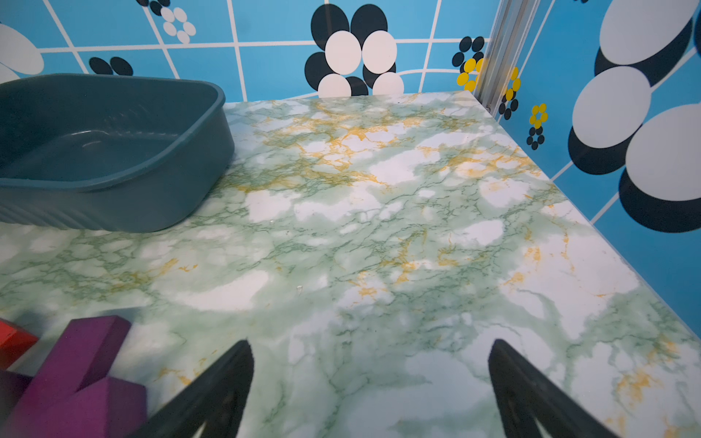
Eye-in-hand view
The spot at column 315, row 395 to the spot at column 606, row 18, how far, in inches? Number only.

17.6

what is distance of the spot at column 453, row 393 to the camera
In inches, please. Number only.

5.9

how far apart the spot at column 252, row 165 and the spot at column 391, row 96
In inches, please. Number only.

9.9

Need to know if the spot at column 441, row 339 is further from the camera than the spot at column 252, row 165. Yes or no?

No

